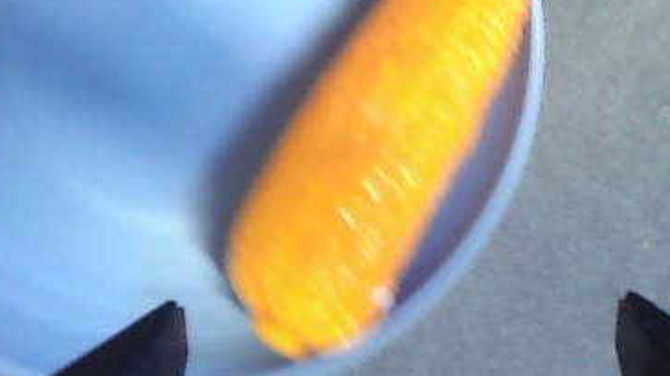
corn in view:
yes
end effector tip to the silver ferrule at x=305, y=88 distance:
not in the image
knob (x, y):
can't see any knob
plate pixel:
x=44, y=46
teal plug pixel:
can't see any teal plug
